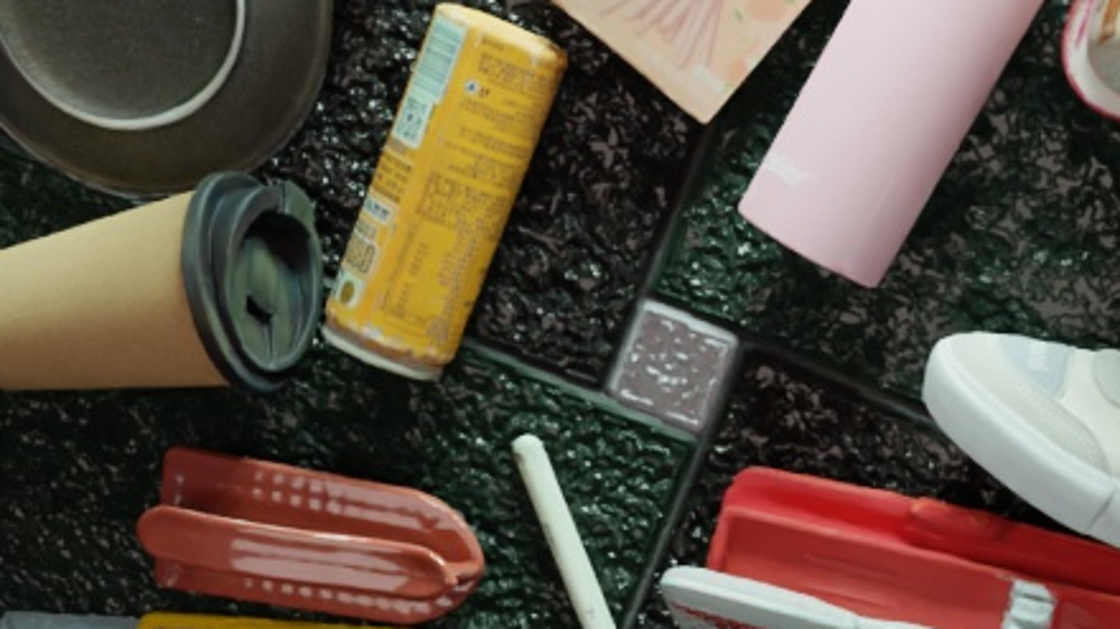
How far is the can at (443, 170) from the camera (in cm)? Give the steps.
Edge pixels: (505, 20), (372, 367)
True span across the line of sight ≈ 15.3 cm
Span in the image = √((505 - 372)² + (367 - 20)²) = 372 px
Focal length ≈ 2340 px
Depth = focal length · true span / span in the image = 2340 · 15.3 / 372 = 96.2 cm
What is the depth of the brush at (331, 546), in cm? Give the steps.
Edge pixels: (143, 513), (483, 570)
True span across the line of sight ≈ 14.8 cm
Span in the image = √((483 - 143)² + (570 - 513)²) = 345 px
Depth = focal length · true span / span in the image = 2340 · 14.8 / 345 = 100.4 cm
